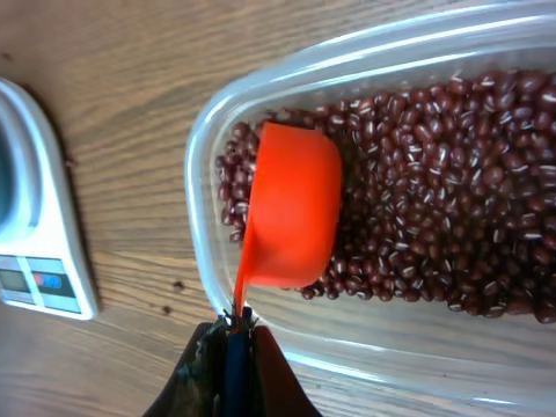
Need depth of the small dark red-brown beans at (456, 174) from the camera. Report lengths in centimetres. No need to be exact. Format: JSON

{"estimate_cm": 15}

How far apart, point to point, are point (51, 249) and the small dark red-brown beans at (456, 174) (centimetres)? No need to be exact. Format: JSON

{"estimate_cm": 31}

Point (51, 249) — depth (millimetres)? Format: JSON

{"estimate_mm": 306}

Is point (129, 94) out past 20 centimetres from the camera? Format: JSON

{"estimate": true}

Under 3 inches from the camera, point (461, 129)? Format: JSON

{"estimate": false}

